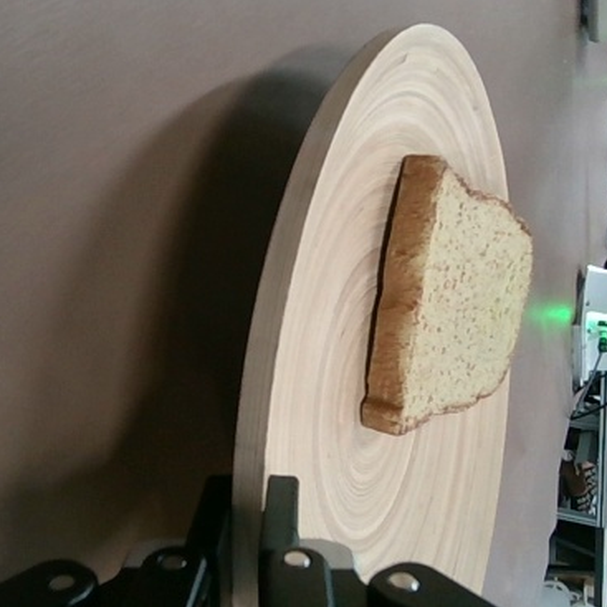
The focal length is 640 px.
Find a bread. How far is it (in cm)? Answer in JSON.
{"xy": [455, 281], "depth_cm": 28.8}
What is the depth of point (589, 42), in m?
1.122
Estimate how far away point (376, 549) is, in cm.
28.5
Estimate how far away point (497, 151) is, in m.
0.334
